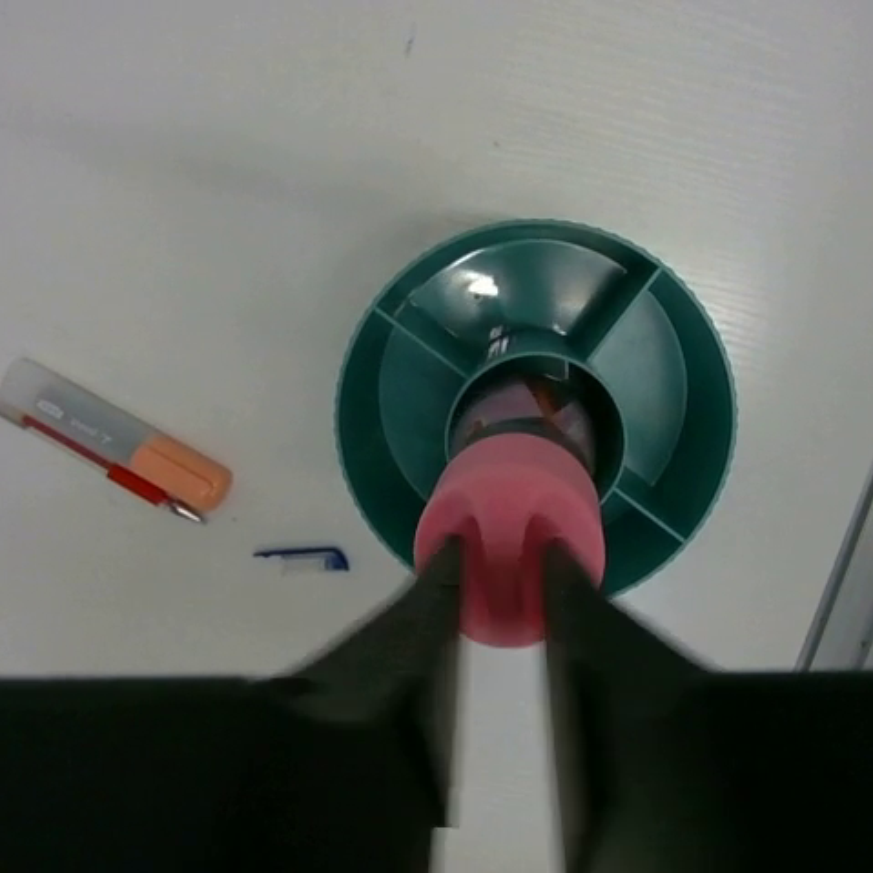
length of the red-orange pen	12.6 cm
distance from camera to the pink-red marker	14.1 cm
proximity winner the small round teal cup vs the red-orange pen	The small round teal cup
